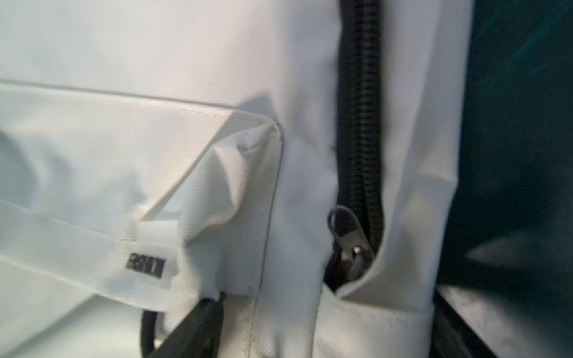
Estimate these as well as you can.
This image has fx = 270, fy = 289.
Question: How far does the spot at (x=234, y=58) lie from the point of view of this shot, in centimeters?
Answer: 9.3 cm

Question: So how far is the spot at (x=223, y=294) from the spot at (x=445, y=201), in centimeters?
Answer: 8.1 cm

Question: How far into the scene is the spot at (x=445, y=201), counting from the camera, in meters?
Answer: 0.081 m

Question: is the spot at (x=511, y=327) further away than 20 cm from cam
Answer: No

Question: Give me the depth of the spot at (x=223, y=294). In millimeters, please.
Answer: 101 mm

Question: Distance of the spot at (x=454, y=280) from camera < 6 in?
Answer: Yes

